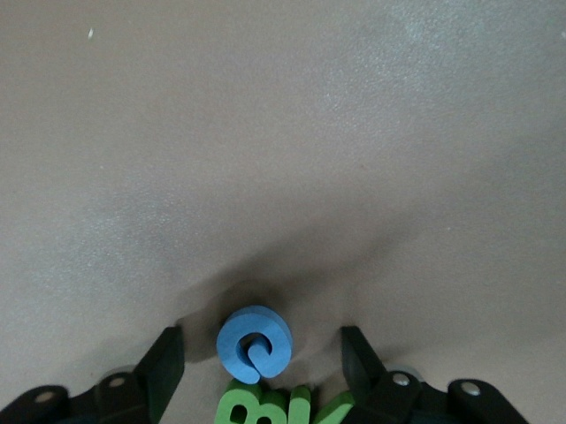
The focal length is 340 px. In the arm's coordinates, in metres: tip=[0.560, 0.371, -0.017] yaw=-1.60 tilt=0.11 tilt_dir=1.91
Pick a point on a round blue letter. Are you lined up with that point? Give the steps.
Round blue letter: pixel (255, 342)
Where the gripper would land: (262, 337)
Offset right in the image ≈ -0.001 m
Offset up in the image ≈ 0.006 m
Image right, in the arm's axes = (cos(yaw), sin(yaw)) = (cos(-1.60), sin(-1.60)) = (-0.029, -1.000)
Image up, in the arm's axes = (-sin(yaw), cos(yaw)) = (1.000, -0.029)
Move = offset right · image right + offset up · image up = -0.001 · (-0.029, -1.000) + 0.006 · (1.000, -0.029) = (0.006, 0.001) m
Goal = tip + move = (0.560, 0.371) + (0.006, 0.001) = (0.566, 0.372) m
Distance to move = √(0.006² + 0.001²) = 0.006 m
Lined up (within 0.02 m)? 0.006 < 0.02, so yes
